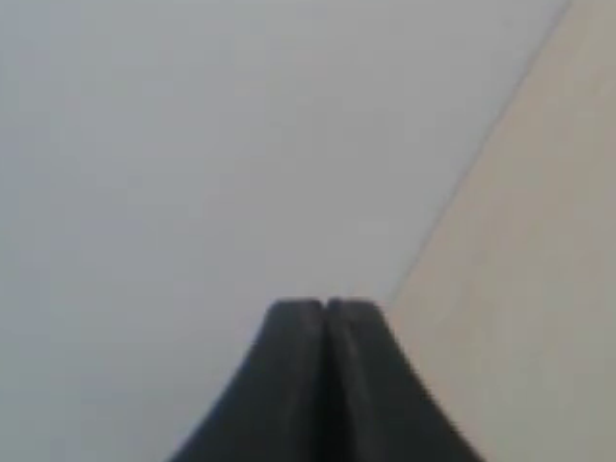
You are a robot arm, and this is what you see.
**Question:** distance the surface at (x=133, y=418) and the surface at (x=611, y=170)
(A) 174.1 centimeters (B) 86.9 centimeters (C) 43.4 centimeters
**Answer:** C

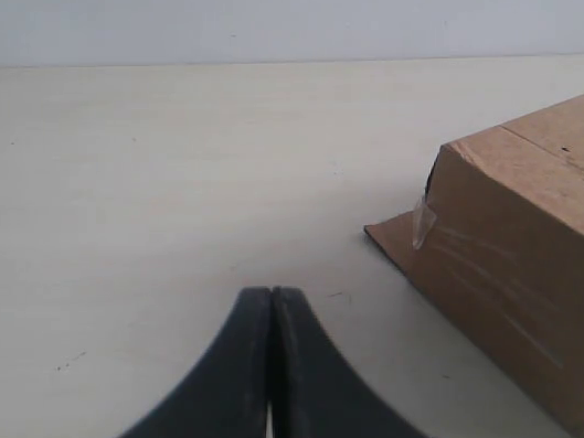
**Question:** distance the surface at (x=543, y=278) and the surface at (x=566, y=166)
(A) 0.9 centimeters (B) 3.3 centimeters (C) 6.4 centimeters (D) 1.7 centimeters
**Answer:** C

